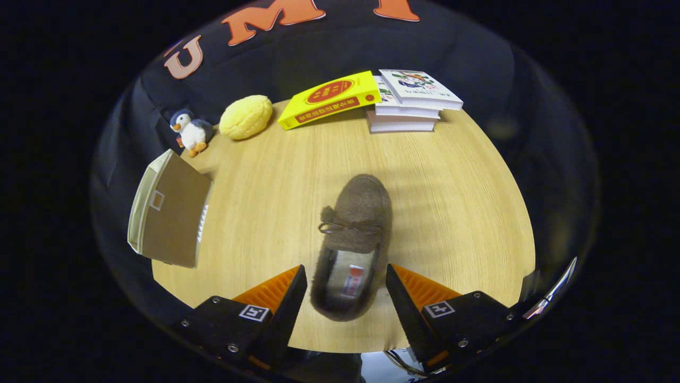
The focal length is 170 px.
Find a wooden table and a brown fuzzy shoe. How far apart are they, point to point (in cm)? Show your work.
Wooden table: pixel (451, 202), depth ~ 26.5 cm
Brown fuzzy shoe: pixel (353, 239), depth ~ 19.1 cm
Difference across the image ~ 18.2 cm
Depth difference = 26.5 - 19.1 = 7.4 cm
Total distance = sqrt(difference across the image**2 + depth difference**2) = sqrt(18.2**2 + 7.4**2) = 19.6 cm
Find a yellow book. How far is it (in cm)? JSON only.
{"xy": [329, 99], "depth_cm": 33.6}
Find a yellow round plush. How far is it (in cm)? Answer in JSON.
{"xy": [246, 117], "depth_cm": 35.7}
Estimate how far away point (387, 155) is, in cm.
32.9
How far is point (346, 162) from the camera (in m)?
0.334
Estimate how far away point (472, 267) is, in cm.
20.8
